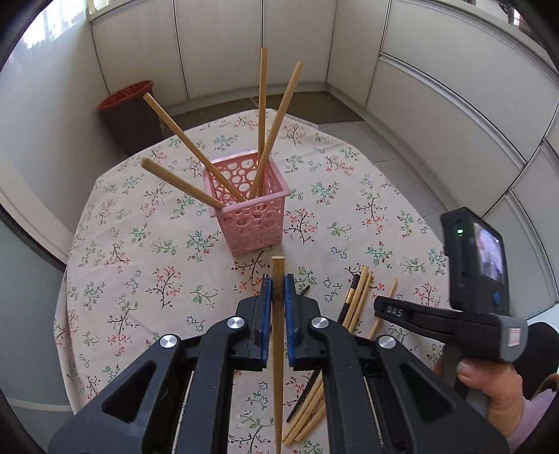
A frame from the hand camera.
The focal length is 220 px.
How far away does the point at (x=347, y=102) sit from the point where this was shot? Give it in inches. 40.6
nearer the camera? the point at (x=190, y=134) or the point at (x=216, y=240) point at (x=216, y=240)
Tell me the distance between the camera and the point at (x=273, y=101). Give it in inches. 40.8
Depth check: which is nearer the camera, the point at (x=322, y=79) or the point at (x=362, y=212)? point at (x=362, y=212)
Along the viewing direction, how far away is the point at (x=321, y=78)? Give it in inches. 41.8
